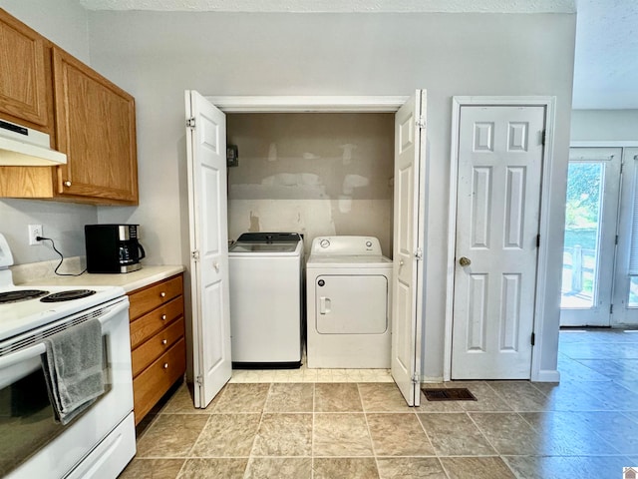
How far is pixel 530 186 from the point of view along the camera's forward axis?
2.12 metres

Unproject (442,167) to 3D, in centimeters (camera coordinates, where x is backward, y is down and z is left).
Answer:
(-212, -54, -92)

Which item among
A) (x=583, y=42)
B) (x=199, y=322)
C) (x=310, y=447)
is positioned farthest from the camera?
(x=583, y=42)

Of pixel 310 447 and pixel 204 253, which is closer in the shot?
pixel 310 447

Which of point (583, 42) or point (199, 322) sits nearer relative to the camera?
point (199, 322)

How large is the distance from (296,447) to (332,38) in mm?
2672

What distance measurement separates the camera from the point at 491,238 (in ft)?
7.10

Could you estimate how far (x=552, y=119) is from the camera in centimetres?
207

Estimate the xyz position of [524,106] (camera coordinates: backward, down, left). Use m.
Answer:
(-2.08, -0.98, -1.51)

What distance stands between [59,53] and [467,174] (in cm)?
260

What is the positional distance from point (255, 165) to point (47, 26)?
1.70m

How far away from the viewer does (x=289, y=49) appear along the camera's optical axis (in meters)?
2.07

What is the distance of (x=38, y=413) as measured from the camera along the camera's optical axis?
1.00 metres

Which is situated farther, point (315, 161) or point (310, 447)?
point (315, 161)

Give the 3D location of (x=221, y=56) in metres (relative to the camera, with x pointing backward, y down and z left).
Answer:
(-2.08, -1.34, 0.71)

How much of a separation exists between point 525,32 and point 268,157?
2.33m

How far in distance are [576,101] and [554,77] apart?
5.71 ft

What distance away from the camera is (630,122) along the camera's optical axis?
3.39m

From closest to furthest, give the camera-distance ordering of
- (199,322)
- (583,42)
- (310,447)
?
(310,447) → (199,322) → (583,42)

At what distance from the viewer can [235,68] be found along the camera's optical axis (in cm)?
208

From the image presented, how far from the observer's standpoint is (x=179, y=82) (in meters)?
2.10

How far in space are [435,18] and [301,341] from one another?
2833mm

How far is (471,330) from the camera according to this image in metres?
2.21
